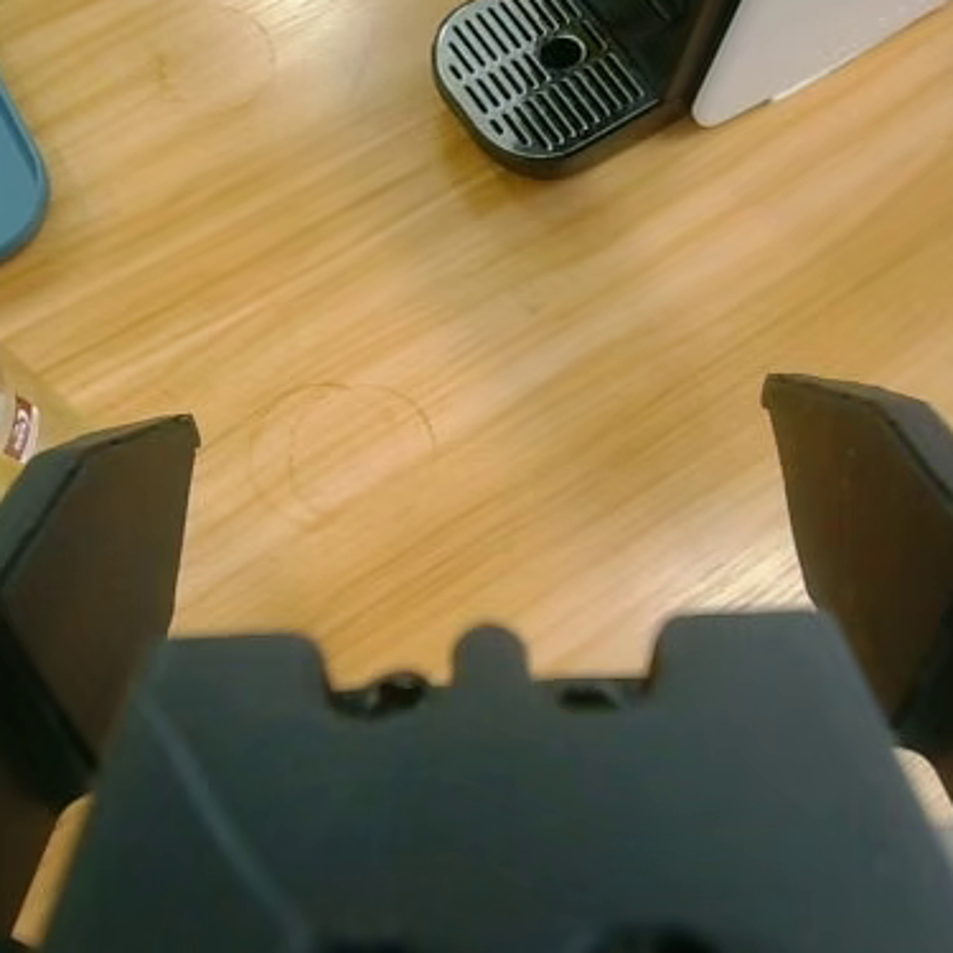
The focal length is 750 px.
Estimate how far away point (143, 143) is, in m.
0.330
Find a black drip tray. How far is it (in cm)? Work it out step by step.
Position in the image: (534, 74)
Opposite edges: (471, 0), (599, 154)
Apparent size = sqrt((599 - 471)^2 + (154 - 0)^2) = 200 px
True size: about 8.9 cm
Distance = focal length * true size / apparent size = 750 * 8.9 / 200 = 33.4 cm
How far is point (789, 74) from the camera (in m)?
0.341
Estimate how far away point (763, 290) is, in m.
0.332
